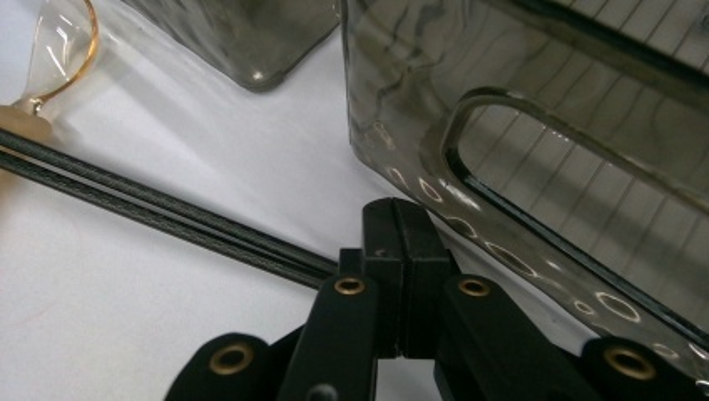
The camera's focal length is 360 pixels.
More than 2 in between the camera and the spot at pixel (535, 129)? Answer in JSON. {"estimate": true}
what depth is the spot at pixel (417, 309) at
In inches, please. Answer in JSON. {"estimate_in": 2.9}
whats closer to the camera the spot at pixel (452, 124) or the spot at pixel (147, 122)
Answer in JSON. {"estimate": "spot at pixel (452, 124)"}
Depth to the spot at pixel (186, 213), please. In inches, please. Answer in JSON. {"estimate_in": 4.5}
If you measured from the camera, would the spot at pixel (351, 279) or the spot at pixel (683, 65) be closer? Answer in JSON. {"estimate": "spot at pixel (683, 65)"}
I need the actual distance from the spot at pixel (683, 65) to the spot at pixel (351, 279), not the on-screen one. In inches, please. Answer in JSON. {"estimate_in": 2.2}
